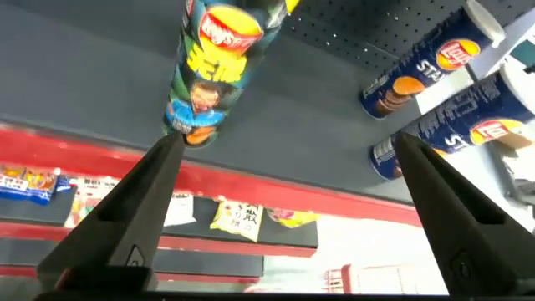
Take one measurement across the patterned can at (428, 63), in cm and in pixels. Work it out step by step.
Real span ~ 6.9 cm
Opposite edges: (414, 46), (441, 79)
Apparent span = sqrt((441 - 414)**2 + (79 - 46)**2) = 43 px
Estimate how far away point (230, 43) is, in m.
0.185
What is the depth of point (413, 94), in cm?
46.1
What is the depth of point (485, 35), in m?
0.360
